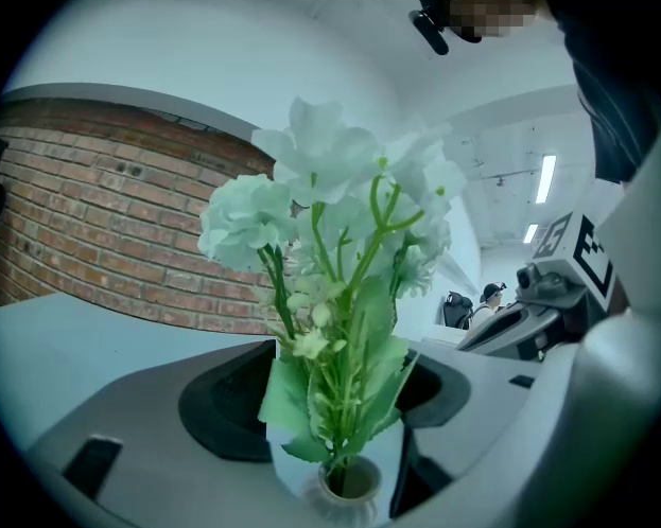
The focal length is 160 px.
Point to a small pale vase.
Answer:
(348,486)

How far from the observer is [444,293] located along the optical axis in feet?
5.759

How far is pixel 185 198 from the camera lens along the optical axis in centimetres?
38.5

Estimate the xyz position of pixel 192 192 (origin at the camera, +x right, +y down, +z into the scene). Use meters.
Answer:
(-0.447, -0.232, 0.398)

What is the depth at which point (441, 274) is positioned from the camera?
1701mm

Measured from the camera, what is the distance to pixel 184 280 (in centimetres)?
39.1

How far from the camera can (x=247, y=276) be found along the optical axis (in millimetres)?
516

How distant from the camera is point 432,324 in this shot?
150.0 centimetres

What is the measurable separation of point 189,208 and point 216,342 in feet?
1.393

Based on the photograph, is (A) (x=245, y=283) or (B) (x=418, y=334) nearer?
(A) (x=245, y=283)

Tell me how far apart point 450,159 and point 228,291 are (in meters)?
2.982

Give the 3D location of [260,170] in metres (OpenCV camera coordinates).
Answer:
(-0.267, -0.359, 0.532)

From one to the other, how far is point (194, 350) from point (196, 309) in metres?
0.159

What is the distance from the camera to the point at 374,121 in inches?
29.75

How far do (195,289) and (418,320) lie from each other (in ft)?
3.607

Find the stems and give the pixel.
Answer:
[343, 344]

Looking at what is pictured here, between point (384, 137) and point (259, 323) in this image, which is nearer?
point (259, 323)

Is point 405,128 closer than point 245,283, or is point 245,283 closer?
point 245,283

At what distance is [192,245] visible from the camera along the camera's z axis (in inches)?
16.06
